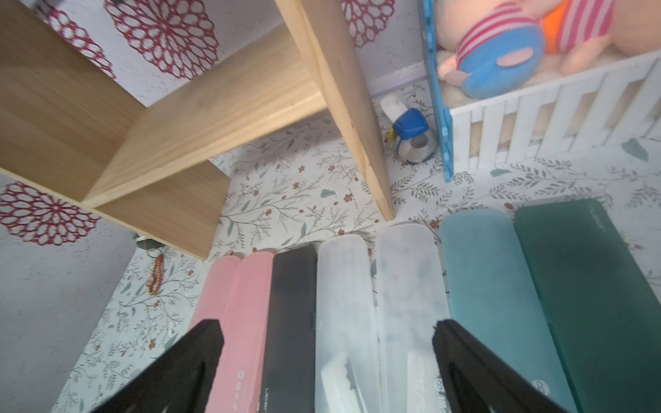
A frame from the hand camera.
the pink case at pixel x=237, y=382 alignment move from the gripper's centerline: Left: 12.3 centimetres and down: 25.3 centimetres
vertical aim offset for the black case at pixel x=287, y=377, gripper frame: Down: 21.5 centimetres
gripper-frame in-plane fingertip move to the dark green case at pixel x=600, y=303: Right: 23.1 centimetres and down: 7.2 centimetres
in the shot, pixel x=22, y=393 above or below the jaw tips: Below
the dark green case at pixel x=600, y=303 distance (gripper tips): 25.5 centimetres
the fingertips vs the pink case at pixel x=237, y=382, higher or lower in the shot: Higher
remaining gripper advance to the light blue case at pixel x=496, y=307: 10.7 centimetres
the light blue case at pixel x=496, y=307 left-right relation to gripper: Right
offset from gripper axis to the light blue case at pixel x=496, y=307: Right: 17.4 centimetres and down: 11.0 centimetres
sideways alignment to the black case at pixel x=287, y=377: Left: 5.0 centimetres
